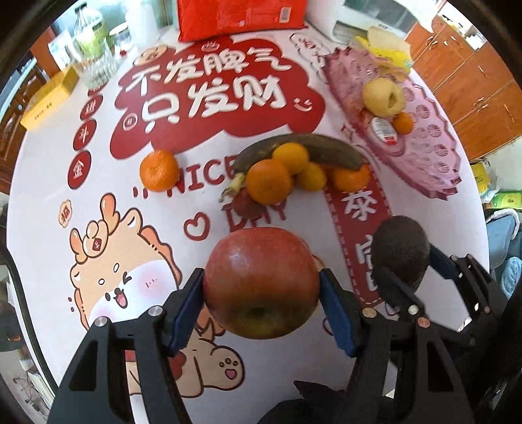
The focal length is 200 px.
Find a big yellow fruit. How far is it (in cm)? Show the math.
Pixel: (292, 155)
Edges: (280, 145), (304, 167)
Apparent span = √((304 - 280)² + (167 - 145)²) = 33 px
Actual span ≈ 3.1 cm
Depth = focal length · actual span / apparent span = 200 · 3.1 / 33 = 18.8 cm
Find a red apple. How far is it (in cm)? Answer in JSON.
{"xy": [261, 274], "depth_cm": 9.0}
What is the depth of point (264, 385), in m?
0.179
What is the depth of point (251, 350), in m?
0.187
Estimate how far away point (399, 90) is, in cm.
20.5
